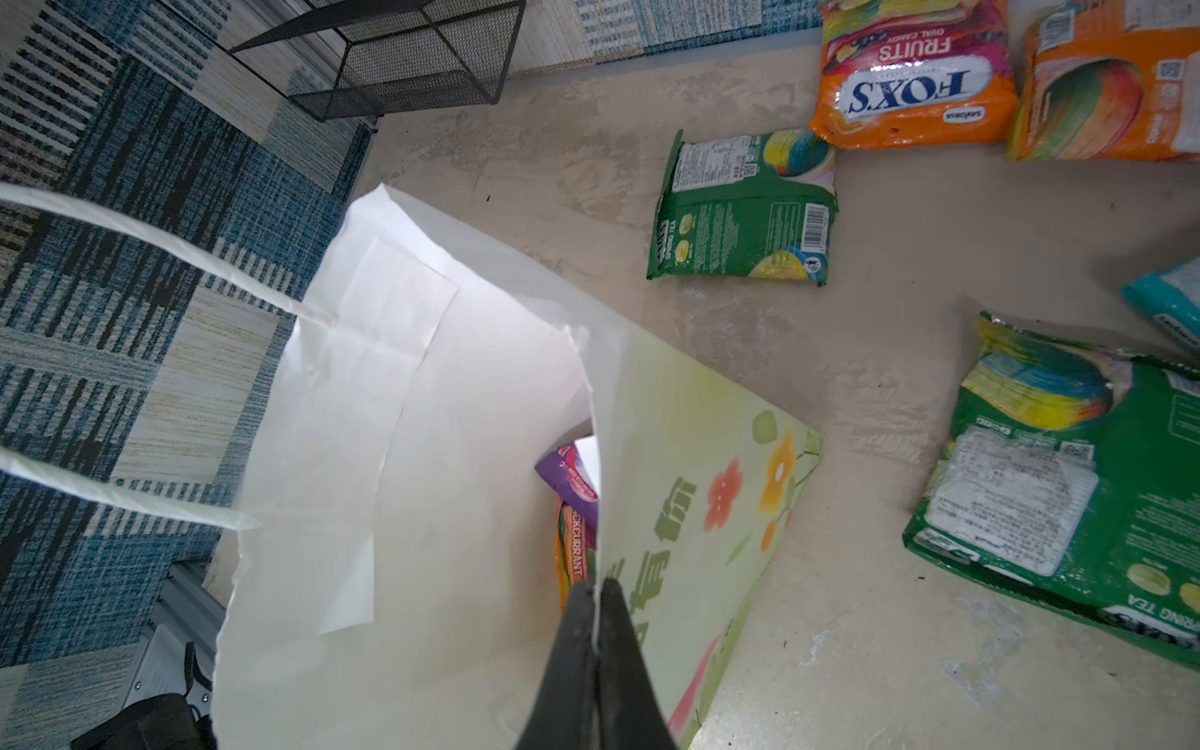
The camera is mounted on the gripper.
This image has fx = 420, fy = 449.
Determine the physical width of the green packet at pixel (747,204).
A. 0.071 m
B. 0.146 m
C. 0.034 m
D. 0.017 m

B

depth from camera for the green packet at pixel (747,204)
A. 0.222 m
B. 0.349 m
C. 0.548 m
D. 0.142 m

B

